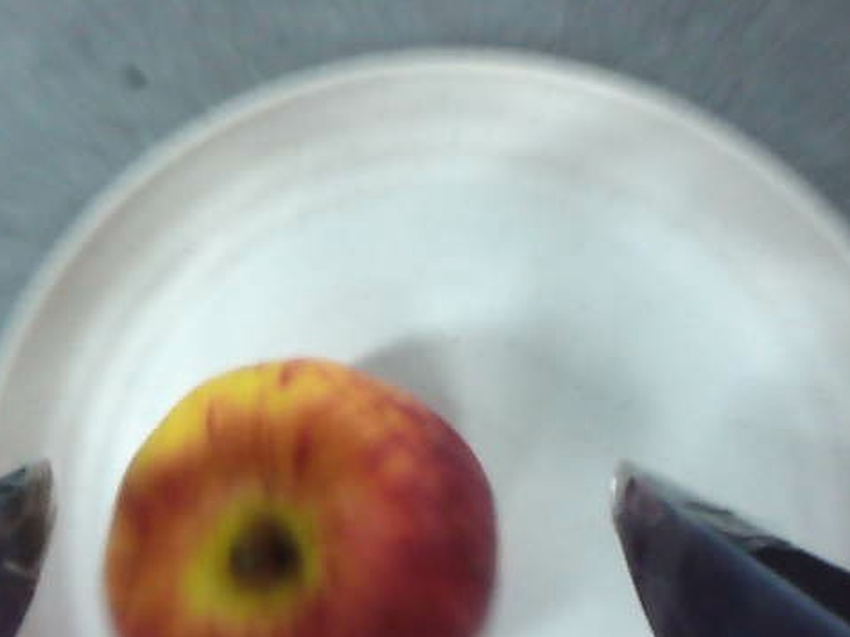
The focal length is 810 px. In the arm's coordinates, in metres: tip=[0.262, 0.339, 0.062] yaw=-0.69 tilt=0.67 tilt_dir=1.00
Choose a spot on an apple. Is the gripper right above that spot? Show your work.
Apple: at (303, 535)
Going straight down, the gripper lands at: (339, 482)
Error right in the picture: about -0.005 m
Error up in the picture: about -0.008 m
Picture right, in the arm's axes = (cos(yaw), sin(yaw)) = (cos(-0.69), sin(-0.69)) = (0.771, -0.637)
Picture up, in the arm's axes = (-sin(yaw), cos(yaw)) = (0.637, 0.771)
Move = error right * picture right + error up * picture up = -0.005 * (0.771, -0.637) + (-0.008) * (0.637, 0.771) = (-0.009, -0.003) m
Goal = tip + move = (0.262, 0.339) + (-0.009, -0.003) = (0.253, 0.336) m
Length of the move = sqrt((-0.009)^2 + (-0.003)^2) = 0.009 m
Lined up (within 0.02 m)? 0.009 < 0.02, so yes
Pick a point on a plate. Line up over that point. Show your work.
Plate: at (524, 237)
Going straight down, the gripper lands at: (339, 482)
Error right in the picture: about 0.039 m
Error up in the picture: about 0.064 m
Picture right, in the arm's axes = (cos(yaw), sin(yaw)) = (cos(-0.69), sin(-0.69)) = (0.771, -0.637)
Picture up, in the arm's axes = (-sin(yaw), cos(yaw)) = (0.637, 0.771)
Move = error right * picture right + error up * picture up = 0.039 * (0.771, -0.637) + 0.064 * (0.637, 0.771) = (0.071, 0.025) m
Goal = tip + move = (0.262, 0.339) + (0.071, 0.025) = (0.333, 0.364) m
Length of the move = sqrt(0.071^2 + 0.025^2) = 0.075 m
Lined up already (within 0.02 m)? 0.075 >= 0.02, so no
